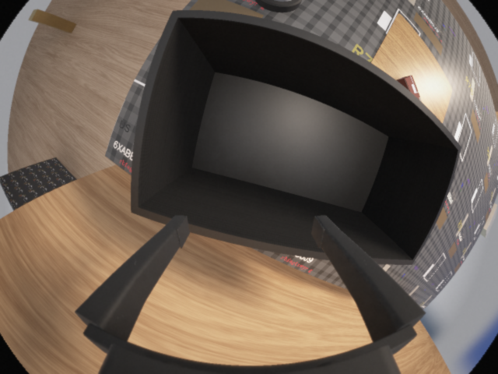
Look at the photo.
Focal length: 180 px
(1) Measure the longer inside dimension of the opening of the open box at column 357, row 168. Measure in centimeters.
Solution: 34cm
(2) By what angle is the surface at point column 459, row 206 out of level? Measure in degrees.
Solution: 0 deg
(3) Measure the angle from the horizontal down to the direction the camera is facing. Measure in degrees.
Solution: 72 deg
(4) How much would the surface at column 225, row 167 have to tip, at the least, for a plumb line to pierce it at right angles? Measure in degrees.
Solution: 0 deg
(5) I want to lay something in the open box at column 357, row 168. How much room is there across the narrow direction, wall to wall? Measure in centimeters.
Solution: 16cm
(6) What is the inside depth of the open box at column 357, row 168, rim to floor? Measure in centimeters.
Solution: 16cm
